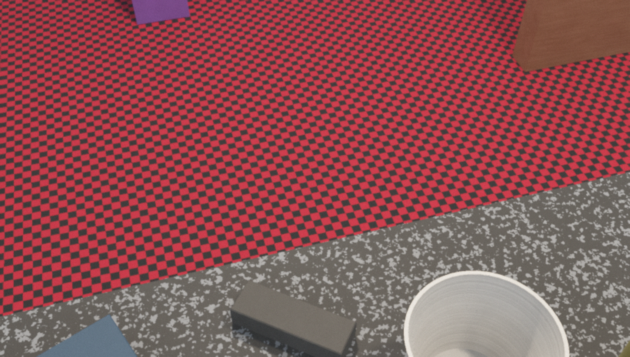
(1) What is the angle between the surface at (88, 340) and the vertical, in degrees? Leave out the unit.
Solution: 90
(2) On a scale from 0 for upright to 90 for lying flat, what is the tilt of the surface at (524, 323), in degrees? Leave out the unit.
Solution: 13
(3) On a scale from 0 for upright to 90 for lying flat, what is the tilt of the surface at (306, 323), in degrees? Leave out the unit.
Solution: 90
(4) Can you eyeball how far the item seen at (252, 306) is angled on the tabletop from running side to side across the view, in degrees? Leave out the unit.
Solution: 24
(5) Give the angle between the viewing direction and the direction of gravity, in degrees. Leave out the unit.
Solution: 42
